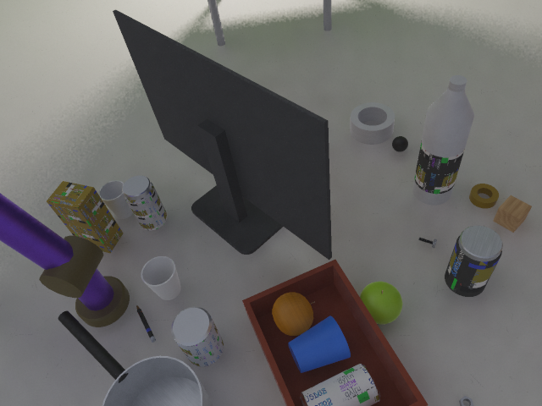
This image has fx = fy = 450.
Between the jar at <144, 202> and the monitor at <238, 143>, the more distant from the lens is the jar.
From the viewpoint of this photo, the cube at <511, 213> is 93 cm away.
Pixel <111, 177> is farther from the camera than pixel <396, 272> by 29 cm.
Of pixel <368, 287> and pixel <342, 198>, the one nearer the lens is pixel <368, 287>.
